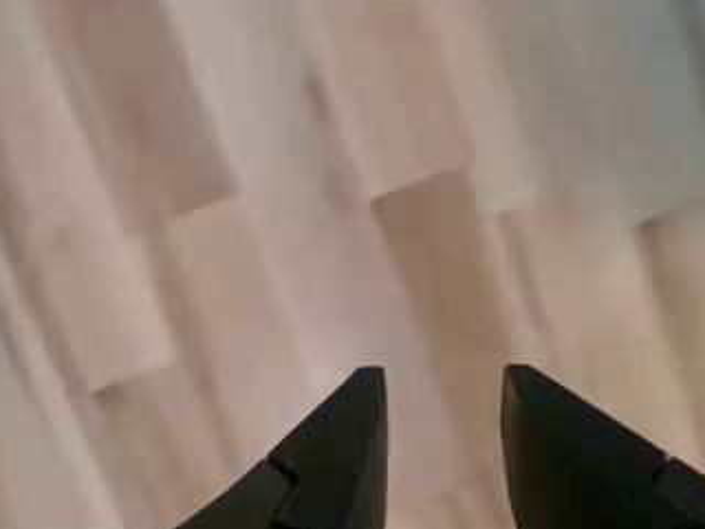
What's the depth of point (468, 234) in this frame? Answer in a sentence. Seen from the camera, point (468, 234) lies at a depth of 27.2 centimetres.
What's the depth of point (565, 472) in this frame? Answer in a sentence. Seen from the camera, point (565, 472) lies at a depth of 7.6 centimetres.
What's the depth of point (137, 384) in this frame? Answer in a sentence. Seen from the camera, point (137, 384) lies at a depth of 27.3 centimetres.
